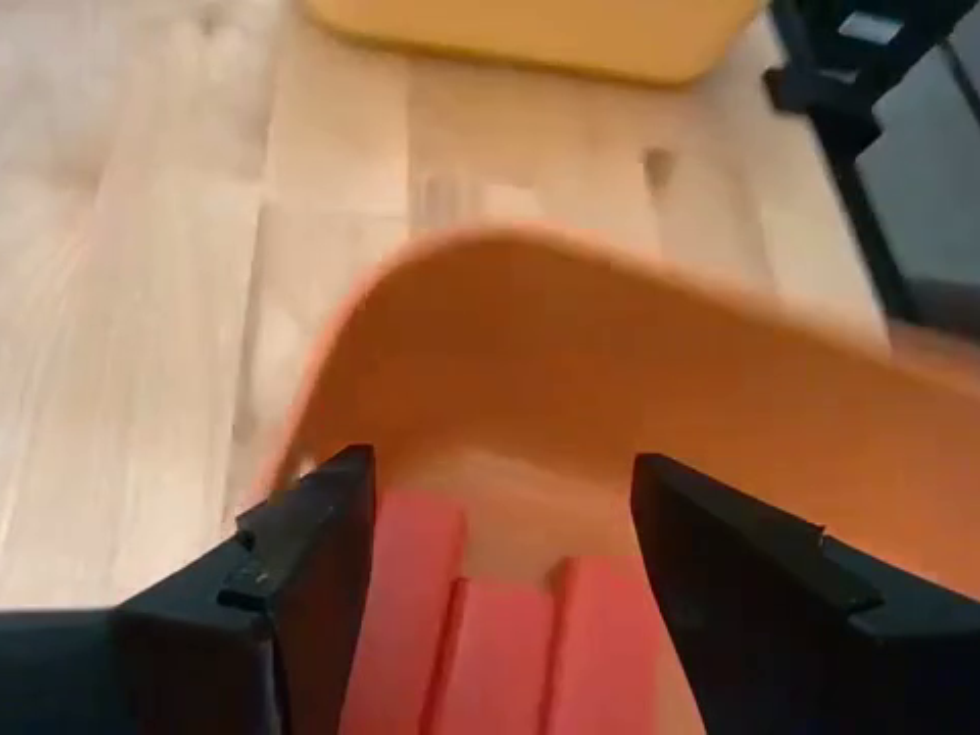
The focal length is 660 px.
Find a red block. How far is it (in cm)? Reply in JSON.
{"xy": [491, 693], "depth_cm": 14.5}
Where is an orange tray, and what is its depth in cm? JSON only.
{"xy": [525, 358], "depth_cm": 15.9}
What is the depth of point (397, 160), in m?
0.227
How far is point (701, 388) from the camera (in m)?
0.155
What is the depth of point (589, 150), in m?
0.252
